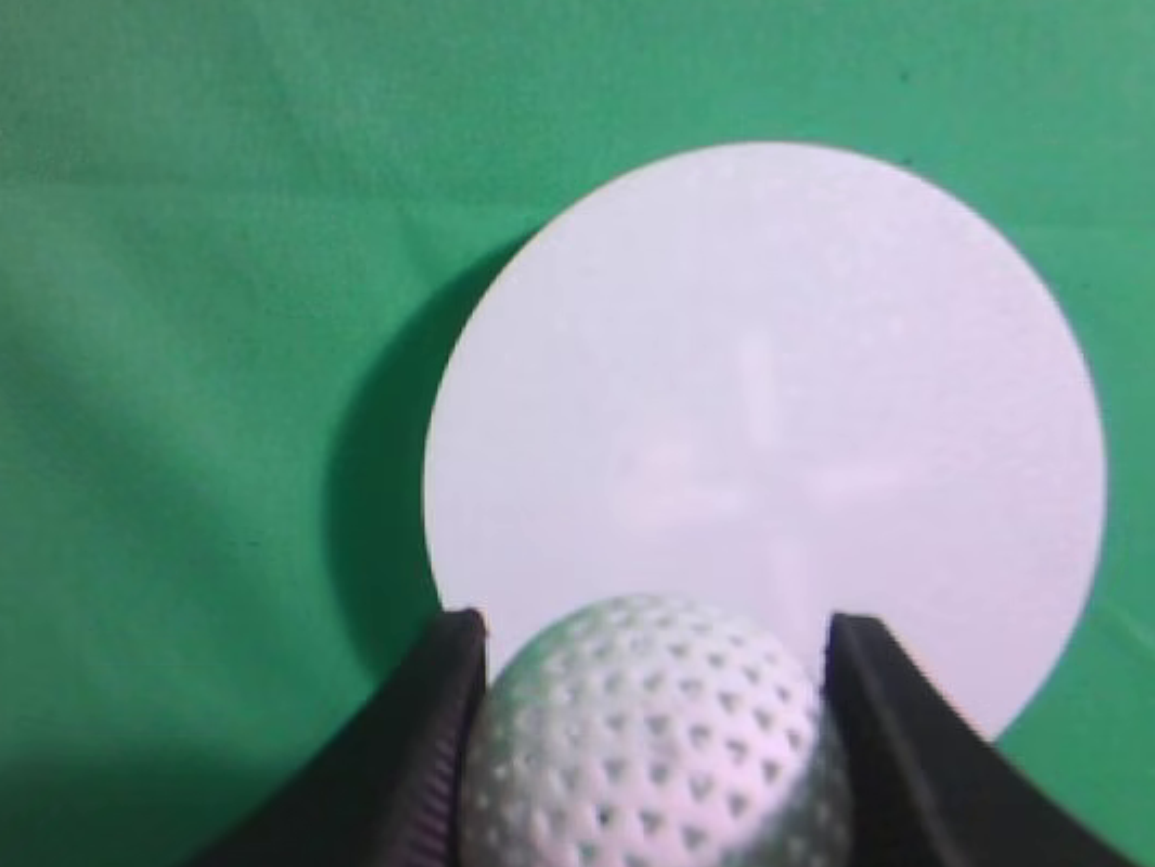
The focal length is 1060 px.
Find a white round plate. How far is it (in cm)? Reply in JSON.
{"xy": [766, 386], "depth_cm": 18.7}
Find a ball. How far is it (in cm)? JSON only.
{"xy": [655, 792], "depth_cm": 8.9}
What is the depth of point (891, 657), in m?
0.106
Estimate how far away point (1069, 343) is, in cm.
18.8
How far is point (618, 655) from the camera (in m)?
0.096
